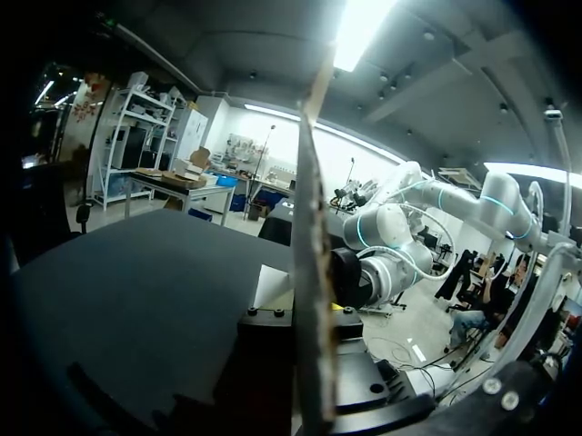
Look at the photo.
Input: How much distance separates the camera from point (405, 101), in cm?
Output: about 226.4 centimetres
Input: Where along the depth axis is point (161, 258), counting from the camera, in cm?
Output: about 36.7 centimetres
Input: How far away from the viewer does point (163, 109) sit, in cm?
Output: about 217.7 centimetres
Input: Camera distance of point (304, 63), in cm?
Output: about 254.1 centimetres
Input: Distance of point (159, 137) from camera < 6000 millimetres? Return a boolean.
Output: true
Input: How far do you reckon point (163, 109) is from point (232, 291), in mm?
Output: about 3529 millimetres
